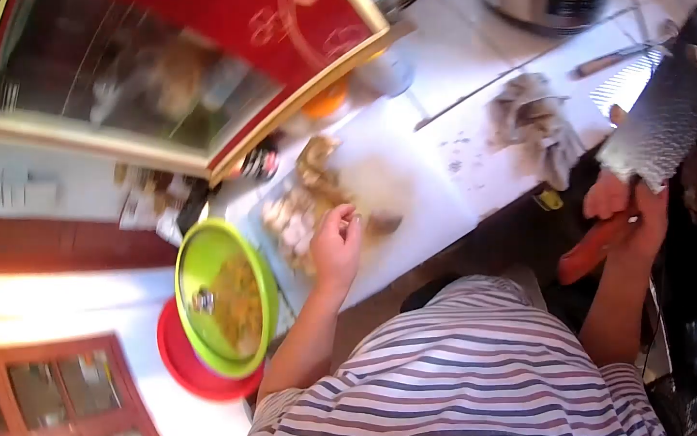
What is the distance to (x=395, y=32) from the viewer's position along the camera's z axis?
0.40 m

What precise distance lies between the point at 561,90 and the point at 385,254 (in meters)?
0.44

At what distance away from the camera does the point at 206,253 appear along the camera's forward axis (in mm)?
690

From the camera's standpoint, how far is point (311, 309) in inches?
15.67

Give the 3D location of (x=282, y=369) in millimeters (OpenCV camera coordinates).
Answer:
(-96, 210, 371)

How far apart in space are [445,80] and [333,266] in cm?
41.0

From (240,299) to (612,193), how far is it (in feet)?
2.32

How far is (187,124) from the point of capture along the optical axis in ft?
2.16

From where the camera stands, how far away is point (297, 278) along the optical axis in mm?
617

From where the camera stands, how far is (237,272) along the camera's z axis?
675mm

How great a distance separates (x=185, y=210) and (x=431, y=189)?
0.64 meters

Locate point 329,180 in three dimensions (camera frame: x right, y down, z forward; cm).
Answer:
(-3.5, -6.7, 53.6)

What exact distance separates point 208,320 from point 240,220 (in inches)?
11.25

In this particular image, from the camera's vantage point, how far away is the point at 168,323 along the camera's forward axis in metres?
1.42

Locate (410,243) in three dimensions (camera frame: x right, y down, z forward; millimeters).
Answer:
(105, 43, 498)

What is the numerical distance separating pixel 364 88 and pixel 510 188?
32.3 cm

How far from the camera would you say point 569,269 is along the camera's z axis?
21.8 cm

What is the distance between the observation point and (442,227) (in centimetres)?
48.0
